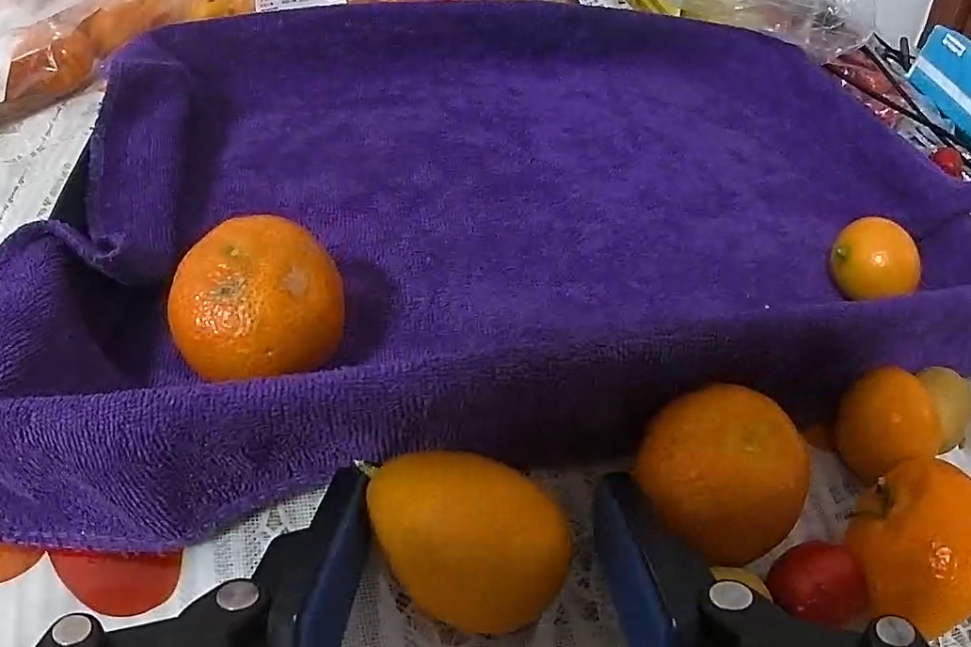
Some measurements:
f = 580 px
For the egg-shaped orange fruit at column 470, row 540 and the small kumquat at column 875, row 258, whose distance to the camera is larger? It's the small kumquat.
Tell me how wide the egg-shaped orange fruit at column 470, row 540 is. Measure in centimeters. About 4.0 cm across.
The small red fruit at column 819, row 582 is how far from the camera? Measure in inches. Its depth is about 3.9 in.
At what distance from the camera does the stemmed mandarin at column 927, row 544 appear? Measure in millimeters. Somewhere near 89 mm.
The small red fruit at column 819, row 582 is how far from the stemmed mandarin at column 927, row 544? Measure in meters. It's about 0.026 m.
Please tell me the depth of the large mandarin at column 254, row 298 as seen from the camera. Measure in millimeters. Estimated at 114 mm.
